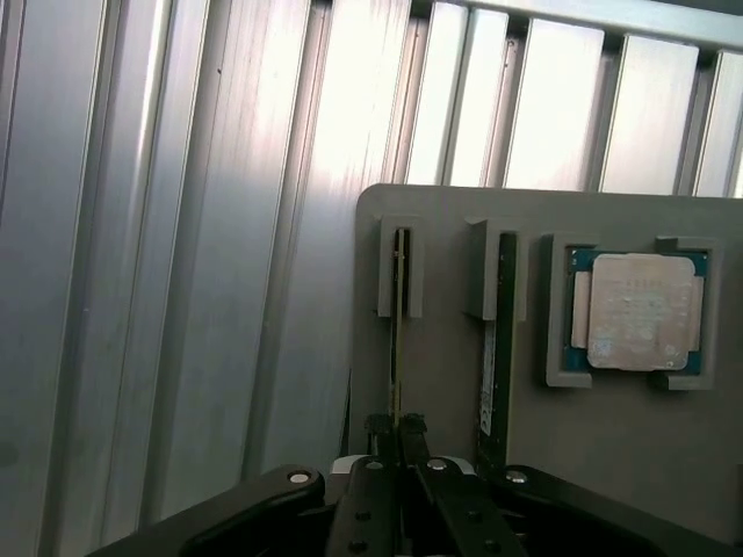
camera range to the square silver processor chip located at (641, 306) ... 16.8 cm
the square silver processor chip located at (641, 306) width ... 3.9 cm
